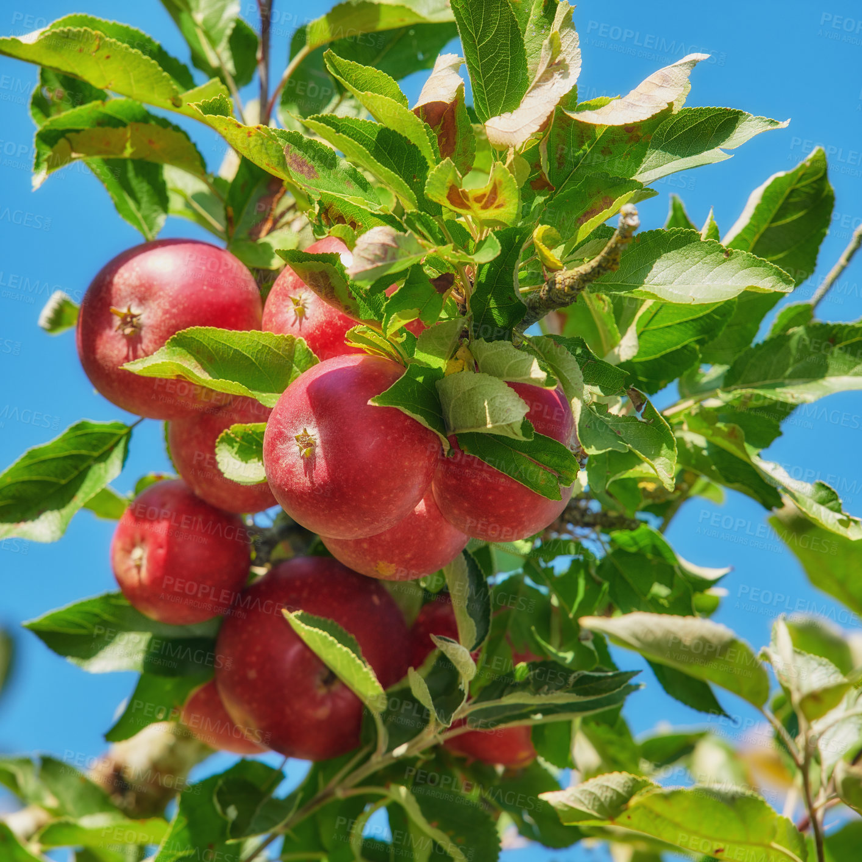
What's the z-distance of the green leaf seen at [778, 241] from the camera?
50.6 centimeters
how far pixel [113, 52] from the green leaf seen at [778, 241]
26.7 centimeters
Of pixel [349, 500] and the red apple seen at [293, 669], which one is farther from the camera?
the red apple seen at [293, 669]
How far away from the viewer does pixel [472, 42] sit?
37.8 centimeters
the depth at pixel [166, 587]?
50.9 centimeters
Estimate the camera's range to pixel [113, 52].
46.5 centimeters
